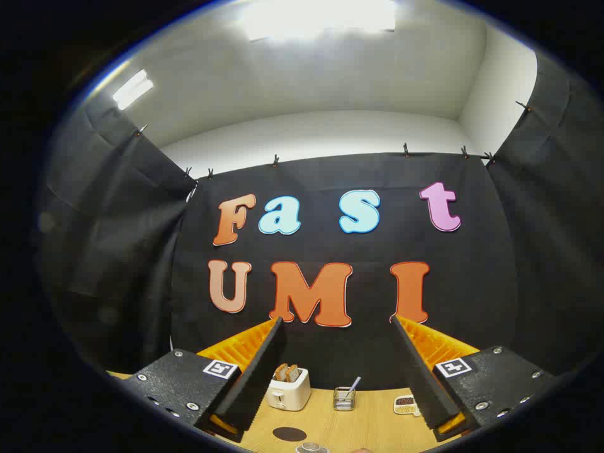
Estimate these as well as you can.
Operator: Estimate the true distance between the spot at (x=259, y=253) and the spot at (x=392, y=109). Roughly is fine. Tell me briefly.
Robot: 213 centimeters
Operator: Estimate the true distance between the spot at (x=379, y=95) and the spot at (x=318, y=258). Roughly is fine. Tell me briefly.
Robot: 200 centimeters
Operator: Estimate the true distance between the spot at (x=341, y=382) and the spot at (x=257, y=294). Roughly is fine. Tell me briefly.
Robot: 53 centimeters
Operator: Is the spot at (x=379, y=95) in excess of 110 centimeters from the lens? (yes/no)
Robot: yes
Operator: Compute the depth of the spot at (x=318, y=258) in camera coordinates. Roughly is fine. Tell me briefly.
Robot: It's roughly 80 centimeters from the lens.
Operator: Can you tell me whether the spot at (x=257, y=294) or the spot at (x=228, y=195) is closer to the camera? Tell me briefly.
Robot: The spot at (x=257, y=294), I think.
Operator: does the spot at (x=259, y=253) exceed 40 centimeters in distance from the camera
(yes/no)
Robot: yes
